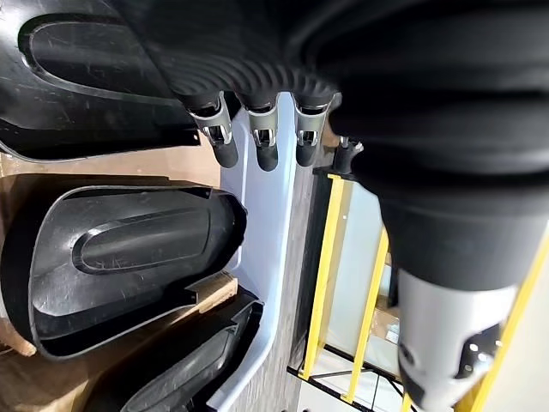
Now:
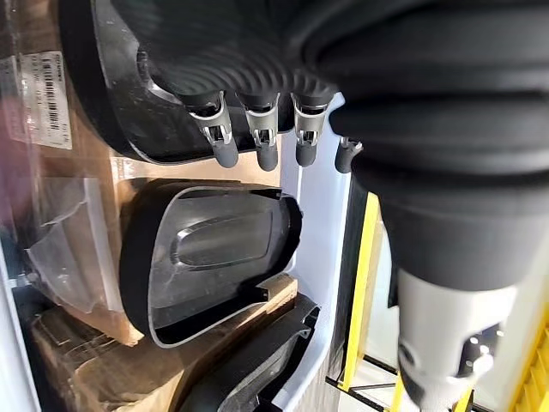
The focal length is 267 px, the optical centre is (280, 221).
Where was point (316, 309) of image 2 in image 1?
[256, 304]
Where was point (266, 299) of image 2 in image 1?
[194, 301]
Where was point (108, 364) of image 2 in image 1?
[4, 373]
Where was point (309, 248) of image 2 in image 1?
[254, 245]
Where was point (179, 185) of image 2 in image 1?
[73, 183]
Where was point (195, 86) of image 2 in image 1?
on the gripper
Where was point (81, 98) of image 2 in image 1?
out of view
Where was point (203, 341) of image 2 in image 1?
[117, 347]
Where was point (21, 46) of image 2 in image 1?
out of view
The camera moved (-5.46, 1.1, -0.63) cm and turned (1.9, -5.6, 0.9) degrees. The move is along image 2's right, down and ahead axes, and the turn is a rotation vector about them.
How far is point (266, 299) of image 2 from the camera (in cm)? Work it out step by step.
In image 1: (194, 301)
Lens distortion: small
With the camera's turn undone = (194, 301) rotated by (-1.9, 5.6, -0.9) degrees = (223, 310)
Parallax in x = 223 - 266 = -43 px
Pixels from centre = 223 - 280 = -57 px
Depth = (focal length · move right - pixels from centre · move ahead) / parallax = (267 · (-5.46) - (-57) · (-0.63)) / (-43) = (-1457.82 - 35.91) / (-43) = -1493.73 / (-43) = 34.7 cm
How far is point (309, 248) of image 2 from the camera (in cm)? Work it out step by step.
In image 1: (254, 245)
Lens distortion: small
With the camera's turn undone = (254, 245) rotated by (-1.9, 5.6, -0.9) degrees = (281, 254)
Parallax in x = 281 - 309 = -28 px
Pixels from centre = 281 - 280 = 1 px
Depth = (focal length · move right - pixels from centre · move ahead) / parallax = (267 · (-5.46) - 1 · (-0.63)) / (-28) = (-1457.82 - (-0.63)) / (-28) = -1457.19 / (-28) = 52.0 cm
